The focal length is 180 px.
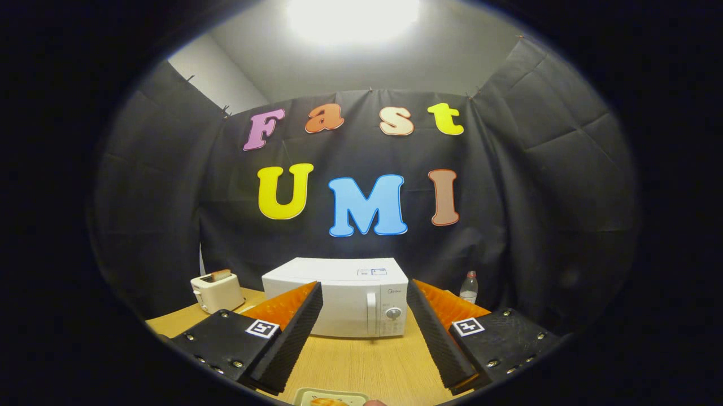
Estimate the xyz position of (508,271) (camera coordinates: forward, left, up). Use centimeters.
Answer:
(62.0, -64.8, -32.2)

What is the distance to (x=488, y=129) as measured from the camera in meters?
0.76

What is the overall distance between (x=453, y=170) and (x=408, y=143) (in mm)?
268

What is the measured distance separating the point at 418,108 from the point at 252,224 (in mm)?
1139

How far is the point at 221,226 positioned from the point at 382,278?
2.963 ft

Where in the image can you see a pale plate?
[354,398]

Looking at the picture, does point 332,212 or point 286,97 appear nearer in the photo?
point 332,212

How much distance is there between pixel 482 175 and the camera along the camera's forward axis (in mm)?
760

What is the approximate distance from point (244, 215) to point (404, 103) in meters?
1.12

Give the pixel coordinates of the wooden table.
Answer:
(366,366)

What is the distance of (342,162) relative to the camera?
0.84 m

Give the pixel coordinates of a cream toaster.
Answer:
(216, 292)

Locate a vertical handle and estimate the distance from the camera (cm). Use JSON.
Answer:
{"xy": [370, 313], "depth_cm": 39.0}

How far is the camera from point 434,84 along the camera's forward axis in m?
1.57

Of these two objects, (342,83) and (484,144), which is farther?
(342,83)

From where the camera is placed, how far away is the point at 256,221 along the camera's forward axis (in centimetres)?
79.7

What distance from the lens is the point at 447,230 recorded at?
77.2 centimetres

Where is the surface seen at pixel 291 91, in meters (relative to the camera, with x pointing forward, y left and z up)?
(1.828, 1.010, 1.833)

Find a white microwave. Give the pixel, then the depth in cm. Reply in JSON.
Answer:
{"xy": [344, 299], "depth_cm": 39.9}

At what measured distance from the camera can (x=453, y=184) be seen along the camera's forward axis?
797 mm

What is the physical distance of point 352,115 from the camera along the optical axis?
869 mm

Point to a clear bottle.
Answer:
[469,287]

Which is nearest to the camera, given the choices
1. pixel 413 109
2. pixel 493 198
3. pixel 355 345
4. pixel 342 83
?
pixel 355 345
